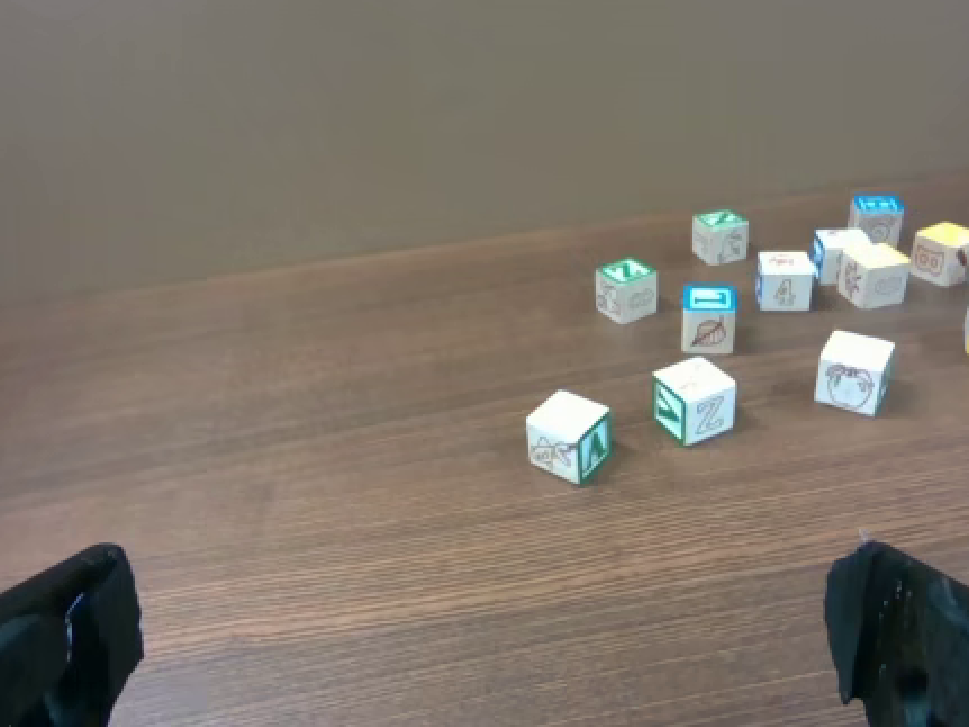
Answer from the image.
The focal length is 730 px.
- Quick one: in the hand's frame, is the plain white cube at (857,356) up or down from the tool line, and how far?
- down by 0.107 m
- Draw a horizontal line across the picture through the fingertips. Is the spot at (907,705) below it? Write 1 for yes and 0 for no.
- 1
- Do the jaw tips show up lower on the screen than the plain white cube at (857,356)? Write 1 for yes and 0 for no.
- 1
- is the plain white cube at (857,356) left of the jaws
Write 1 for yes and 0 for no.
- 0
